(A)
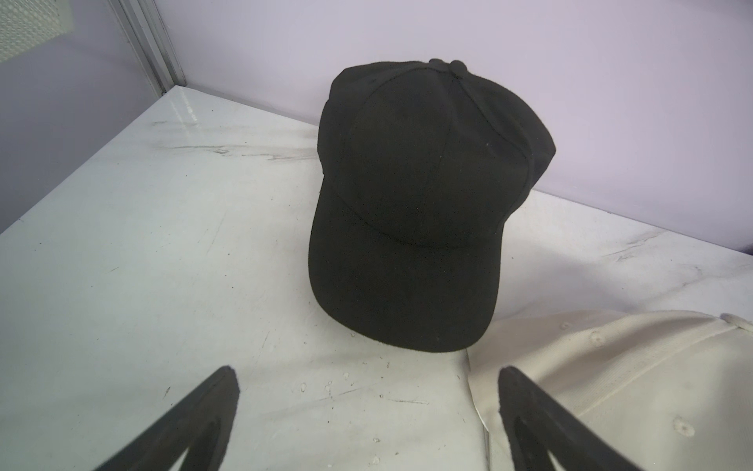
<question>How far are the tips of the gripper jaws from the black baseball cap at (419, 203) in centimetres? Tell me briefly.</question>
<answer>Around 13.5 centimetres to the black baseball cap at (419, 203).</answer>
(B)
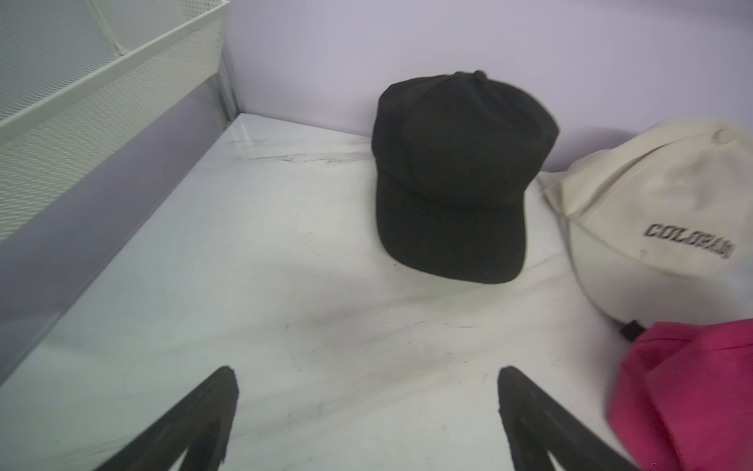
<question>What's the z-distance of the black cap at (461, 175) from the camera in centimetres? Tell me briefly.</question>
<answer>Approximately 27.4 centimetres.</answer>
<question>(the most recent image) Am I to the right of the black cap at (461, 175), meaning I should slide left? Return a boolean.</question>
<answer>false</answer>
